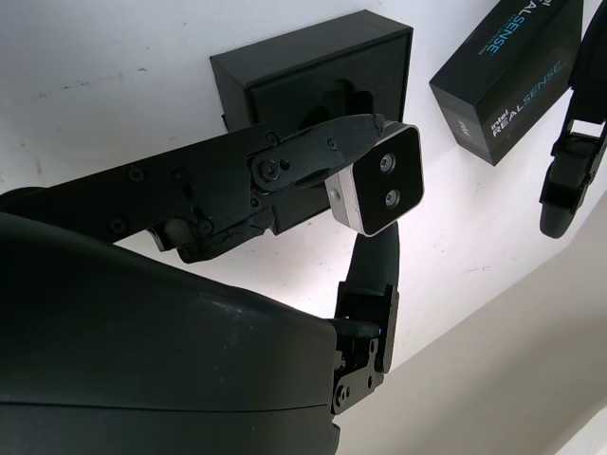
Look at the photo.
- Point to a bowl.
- I don't see any bowl in this image.
- Say the depth of the box at (303, 80).
- 15.1 cm
- Could you estimate how far the spot at pixel (93, 15) is from the camera?
- 13.2 cm
